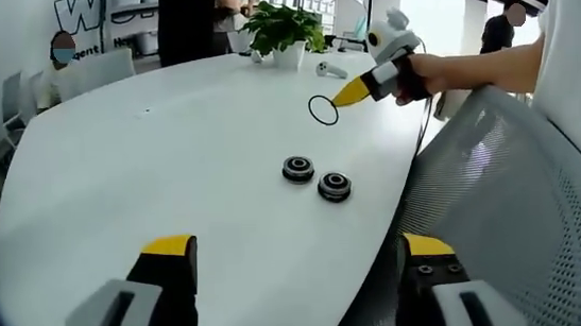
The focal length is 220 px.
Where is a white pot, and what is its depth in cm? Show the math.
Pixel: (289, 58)
Edges: (274, 56), (303, 56)
Size in pixels = 303 - 274 = 29 px
Actual size ~ 12.8 cm
Depth = focal length * actual size / size in pixels = 220 * 12.8 / 29 = 97.1 cm
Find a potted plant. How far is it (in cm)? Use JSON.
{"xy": [284, 31], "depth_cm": 85.1}
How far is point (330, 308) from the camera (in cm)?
15.0
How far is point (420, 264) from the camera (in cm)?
7.4
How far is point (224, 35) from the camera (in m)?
1.432
